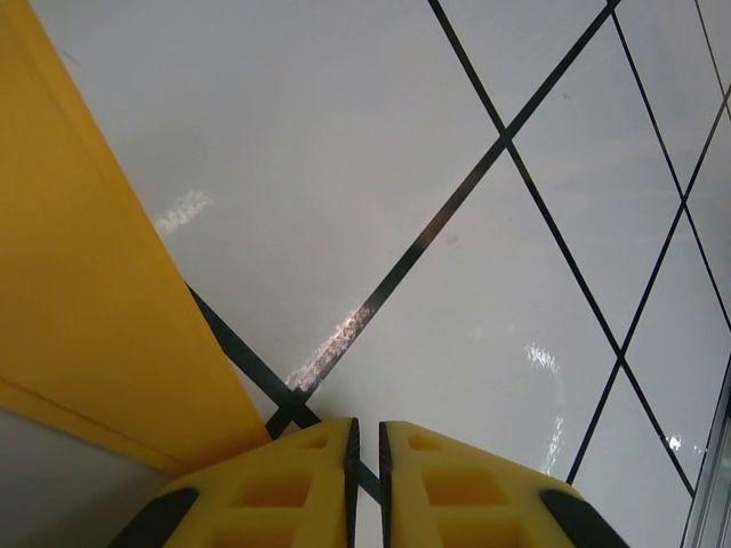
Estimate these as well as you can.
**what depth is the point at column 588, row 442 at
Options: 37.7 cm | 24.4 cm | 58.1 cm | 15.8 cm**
15.8 cm

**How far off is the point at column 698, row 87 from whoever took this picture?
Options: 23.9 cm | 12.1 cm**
23.9 cm

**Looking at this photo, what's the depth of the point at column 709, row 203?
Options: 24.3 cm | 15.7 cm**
24.3 cm

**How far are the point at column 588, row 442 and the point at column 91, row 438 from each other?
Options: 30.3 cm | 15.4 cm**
15.4 cm

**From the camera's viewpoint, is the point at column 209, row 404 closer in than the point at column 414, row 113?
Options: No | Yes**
Yes

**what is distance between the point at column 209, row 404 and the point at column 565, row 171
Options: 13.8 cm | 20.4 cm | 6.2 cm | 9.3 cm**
13.8 cm

